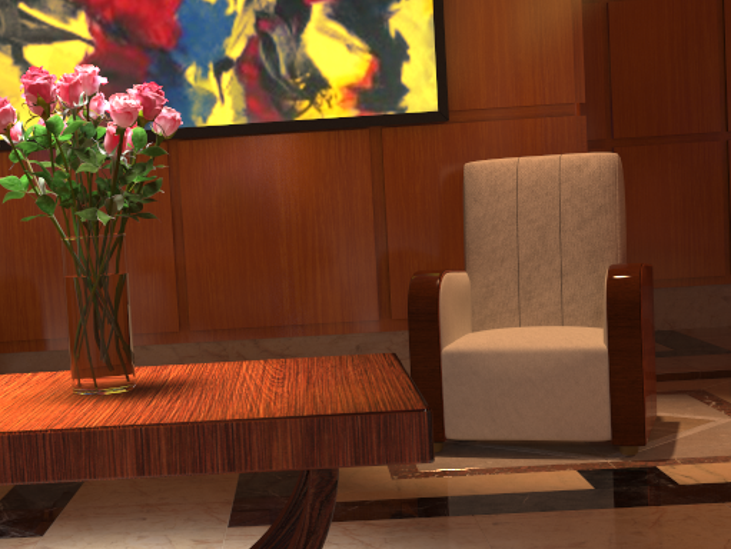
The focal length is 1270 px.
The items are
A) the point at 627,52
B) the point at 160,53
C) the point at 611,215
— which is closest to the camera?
the point at 611,215

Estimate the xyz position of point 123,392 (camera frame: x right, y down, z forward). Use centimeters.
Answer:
(-44, 22, 228)

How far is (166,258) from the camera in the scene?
4.97 m

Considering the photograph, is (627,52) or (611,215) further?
(627,52)

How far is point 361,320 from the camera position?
16.5 ft

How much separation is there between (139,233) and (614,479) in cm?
215

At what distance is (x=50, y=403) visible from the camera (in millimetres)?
2184

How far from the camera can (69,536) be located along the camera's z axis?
3333mm

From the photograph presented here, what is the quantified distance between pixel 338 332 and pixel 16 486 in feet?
5.04

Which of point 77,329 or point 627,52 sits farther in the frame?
point 627,52

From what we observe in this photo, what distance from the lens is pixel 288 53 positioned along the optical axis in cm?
489

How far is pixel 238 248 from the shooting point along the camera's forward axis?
16.4ft

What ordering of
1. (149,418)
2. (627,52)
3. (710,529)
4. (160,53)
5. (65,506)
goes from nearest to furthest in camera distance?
1. (149,418)
2. (710,529)
3. (65,506)
4. (160,53)
5. (627,52)

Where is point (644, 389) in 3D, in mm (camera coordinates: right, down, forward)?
(855, 356, 3999)

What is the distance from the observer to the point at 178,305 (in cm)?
501

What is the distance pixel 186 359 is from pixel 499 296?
1326 millimetres

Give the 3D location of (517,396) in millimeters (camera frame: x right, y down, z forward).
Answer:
(479, 390, 4091)

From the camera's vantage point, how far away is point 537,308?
4.46 m

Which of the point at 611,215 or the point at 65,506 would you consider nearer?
the point at 65,506

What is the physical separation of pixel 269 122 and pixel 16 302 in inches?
48.7

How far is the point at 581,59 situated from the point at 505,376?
1546 mm

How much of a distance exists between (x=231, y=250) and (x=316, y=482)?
2959 mm

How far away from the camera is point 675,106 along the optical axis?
724 centimetres
